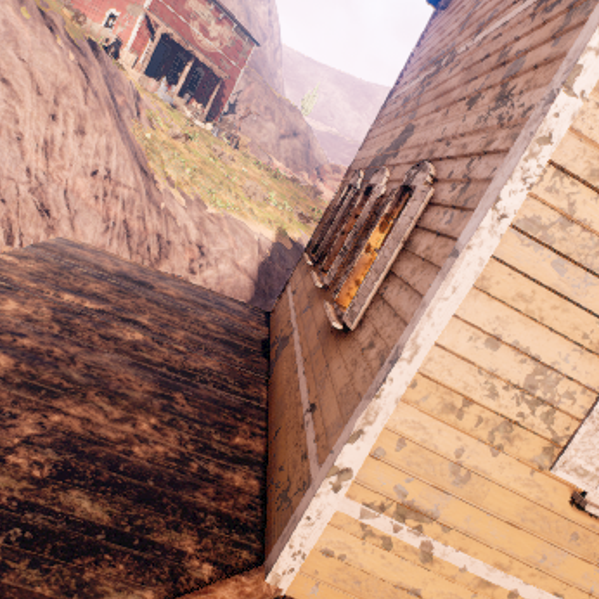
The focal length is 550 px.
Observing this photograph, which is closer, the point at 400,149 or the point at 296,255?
the point at 400,149

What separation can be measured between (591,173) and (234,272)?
1832cm

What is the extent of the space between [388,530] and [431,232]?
2.16m

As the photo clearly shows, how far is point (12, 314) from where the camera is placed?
647 cm

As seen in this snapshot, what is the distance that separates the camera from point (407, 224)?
474 cm

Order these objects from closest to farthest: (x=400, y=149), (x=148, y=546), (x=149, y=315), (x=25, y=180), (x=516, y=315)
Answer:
(x=516, y=315), (x=148, y=546), (x=400, y=149), (x=149, y=315), (x=25, y=180)

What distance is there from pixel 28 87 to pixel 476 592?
55.1ft

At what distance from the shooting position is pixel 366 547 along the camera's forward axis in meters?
3.81

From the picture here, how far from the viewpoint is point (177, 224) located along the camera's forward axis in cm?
1975

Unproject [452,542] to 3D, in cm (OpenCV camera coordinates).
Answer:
(106, 168, 382)

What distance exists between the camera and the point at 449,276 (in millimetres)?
3417

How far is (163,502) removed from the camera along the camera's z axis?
13.9 feet

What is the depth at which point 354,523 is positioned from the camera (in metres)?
3.75

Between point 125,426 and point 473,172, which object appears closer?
point 473,172

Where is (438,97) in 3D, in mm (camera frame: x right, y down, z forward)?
(1606, -2324, 6402)

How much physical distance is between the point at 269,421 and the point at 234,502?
180 cm

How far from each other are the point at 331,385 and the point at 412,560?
146 cm

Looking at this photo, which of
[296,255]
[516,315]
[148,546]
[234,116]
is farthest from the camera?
[234,116]

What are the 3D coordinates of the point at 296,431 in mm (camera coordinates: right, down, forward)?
(-24, 1204, 5024)

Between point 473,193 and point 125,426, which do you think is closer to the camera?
point 473,193

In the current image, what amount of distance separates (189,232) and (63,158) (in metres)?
5.18

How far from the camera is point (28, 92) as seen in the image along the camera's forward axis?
51.3 ft

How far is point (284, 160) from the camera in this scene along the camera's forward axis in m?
58.5
